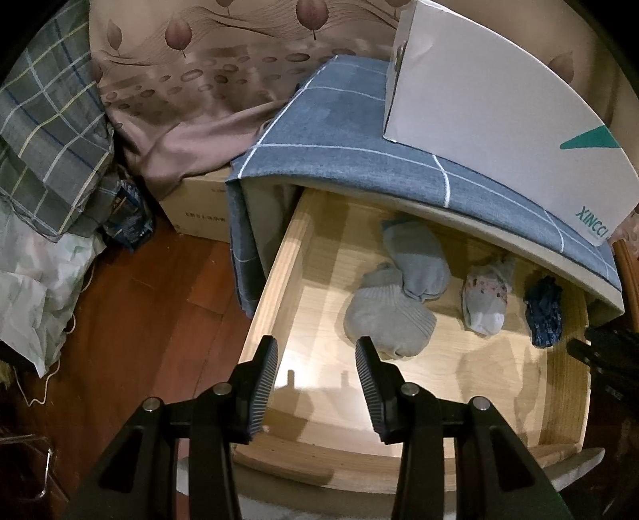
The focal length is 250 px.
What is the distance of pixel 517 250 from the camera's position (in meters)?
0.134

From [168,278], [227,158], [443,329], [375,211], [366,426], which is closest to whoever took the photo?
[366,426]

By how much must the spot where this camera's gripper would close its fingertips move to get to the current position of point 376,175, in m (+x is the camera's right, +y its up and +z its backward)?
(0.036, 0.092, -0.002)

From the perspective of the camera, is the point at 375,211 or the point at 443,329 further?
the point at 375,211

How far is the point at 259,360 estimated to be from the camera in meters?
0.096

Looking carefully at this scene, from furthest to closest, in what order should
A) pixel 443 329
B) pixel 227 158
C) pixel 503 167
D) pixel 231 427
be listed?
pixel 227 158 → pixel 443 329 → pixel 503 167 → pixel 231 427

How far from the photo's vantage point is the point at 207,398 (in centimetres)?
6.9

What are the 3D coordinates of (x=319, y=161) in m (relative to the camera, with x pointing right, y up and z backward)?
(0.002, 0.068, -0.137)

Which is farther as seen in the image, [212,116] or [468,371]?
[212,116]

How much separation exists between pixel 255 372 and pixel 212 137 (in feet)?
1.780

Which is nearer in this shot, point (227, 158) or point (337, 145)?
point (337, 145)

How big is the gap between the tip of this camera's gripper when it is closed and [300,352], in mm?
106

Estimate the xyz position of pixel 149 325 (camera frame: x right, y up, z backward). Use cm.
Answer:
(-44.0, -13.5, -53.6)

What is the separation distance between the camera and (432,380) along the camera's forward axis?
22.0 cm

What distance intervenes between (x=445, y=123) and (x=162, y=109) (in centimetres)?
62.6

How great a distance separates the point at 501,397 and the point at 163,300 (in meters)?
0.736

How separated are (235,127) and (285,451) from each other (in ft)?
1.861

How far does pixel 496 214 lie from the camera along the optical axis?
0.427ft

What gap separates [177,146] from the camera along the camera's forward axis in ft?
1.447

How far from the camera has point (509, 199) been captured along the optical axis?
13.8 centimetres

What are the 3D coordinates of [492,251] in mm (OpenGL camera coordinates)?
(256, 35, -287)

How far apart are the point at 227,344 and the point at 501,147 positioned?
23.27 inches

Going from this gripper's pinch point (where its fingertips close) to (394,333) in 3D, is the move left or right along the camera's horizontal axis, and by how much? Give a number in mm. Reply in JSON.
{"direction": "right", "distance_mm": 71}

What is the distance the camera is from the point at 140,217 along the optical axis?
0.590 meters

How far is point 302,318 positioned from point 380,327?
0.256 ft

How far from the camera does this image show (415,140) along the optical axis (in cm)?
15.4

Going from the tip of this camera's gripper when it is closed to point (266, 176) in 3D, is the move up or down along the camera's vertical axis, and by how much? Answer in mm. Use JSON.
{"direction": "up", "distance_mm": 94}
